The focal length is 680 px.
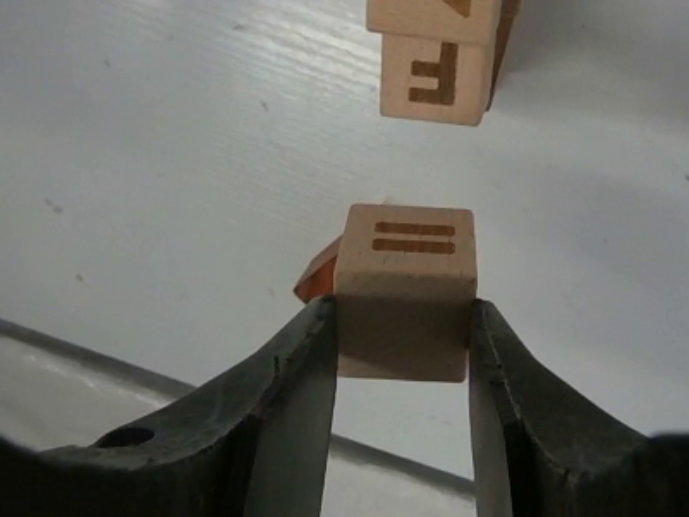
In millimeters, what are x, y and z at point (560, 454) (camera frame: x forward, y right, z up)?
(66, 22, -20)

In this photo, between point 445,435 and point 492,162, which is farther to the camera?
point 445,435

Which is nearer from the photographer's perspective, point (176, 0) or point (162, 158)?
point (176, 0)

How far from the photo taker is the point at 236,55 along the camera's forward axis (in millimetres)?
283

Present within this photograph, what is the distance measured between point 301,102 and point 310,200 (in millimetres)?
45

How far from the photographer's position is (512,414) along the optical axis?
0.08 metres

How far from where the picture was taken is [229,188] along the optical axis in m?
0.31

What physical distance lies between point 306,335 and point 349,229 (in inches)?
1.59

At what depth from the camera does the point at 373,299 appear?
0.14m

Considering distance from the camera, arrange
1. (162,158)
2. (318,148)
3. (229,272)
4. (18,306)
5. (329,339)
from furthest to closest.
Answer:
(18,306) > (229,272) > (162,158) > (318,148) > (329,339)

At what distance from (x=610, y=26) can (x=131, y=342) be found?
0.28 m

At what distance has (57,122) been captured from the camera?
1.060ft

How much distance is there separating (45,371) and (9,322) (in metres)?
0.03

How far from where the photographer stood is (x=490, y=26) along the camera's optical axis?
15.1 cm

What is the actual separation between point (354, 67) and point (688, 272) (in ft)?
0.54

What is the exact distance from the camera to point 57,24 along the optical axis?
0.980 feet

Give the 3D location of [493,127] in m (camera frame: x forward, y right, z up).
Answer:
(0.267, 0.060, 0.053)

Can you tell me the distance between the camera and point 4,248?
370 mm

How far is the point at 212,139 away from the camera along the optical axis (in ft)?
1.00

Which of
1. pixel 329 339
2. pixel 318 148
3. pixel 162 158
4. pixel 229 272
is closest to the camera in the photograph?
pixel 329 339

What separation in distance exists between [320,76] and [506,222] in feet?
0.32

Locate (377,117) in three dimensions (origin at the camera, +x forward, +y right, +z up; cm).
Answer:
(27.9, 1.4, 5.8)
